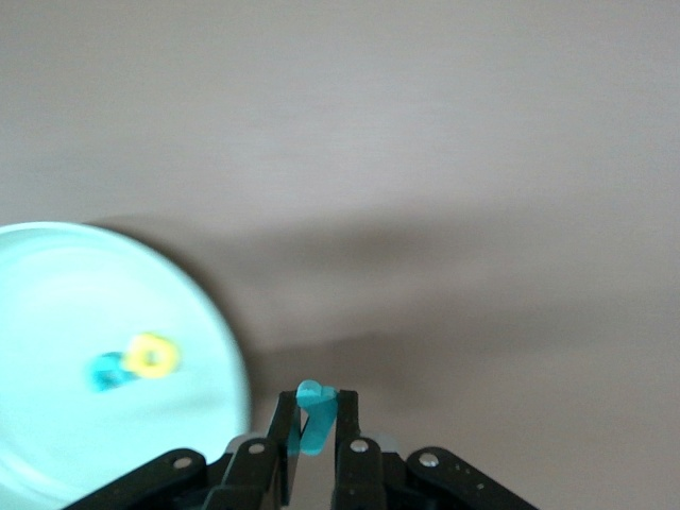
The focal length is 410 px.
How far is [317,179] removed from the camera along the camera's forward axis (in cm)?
22.9

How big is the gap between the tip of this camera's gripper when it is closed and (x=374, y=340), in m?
0.085

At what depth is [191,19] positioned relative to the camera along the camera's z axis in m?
0.218

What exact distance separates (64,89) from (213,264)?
12.6 cm

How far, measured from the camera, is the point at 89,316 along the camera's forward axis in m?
0.241

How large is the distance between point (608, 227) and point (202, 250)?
9.02 inches

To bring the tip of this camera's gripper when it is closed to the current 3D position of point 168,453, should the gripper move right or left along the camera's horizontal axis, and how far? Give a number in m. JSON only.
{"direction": "left", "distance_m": 0.037}

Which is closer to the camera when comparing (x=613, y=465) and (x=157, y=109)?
(x=157, y=109)

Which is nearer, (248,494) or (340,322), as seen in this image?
(248,494)

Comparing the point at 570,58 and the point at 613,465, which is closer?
the point at 570,58

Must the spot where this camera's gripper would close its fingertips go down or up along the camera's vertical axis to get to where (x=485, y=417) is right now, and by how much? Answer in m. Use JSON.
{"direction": "down", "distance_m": 0.033}

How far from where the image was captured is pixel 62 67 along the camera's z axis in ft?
0.737

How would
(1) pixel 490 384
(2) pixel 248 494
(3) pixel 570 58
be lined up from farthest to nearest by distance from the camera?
(1) pixel 490 384
(3) pixel 570 58
(2) pixel 248 494

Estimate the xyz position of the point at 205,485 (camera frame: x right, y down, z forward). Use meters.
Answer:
(-0.036, 0.060, 0.108)

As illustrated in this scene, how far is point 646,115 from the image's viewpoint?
21.7cm

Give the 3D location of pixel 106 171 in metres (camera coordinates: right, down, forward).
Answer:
(-0.135, -0.050, 0.233)

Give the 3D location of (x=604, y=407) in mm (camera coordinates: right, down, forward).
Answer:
(155, 88, 243)

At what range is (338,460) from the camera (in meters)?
0.113

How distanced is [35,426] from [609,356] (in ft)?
1.145

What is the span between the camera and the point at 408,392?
24.7 centimetres

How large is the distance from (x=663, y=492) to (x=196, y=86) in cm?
36.4

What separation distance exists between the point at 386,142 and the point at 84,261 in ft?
0.603

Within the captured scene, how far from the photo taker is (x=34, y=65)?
22.5 cm

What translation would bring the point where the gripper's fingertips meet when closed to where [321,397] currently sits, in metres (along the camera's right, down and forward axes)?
(0.002, -0.011, -0.012)

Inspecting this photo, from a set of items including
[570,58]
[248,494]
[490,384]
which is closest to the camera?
[248,494]

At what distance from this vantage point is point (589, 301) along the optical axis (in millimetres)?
233

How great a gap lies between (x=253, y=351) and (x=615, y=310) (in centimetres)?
21.2
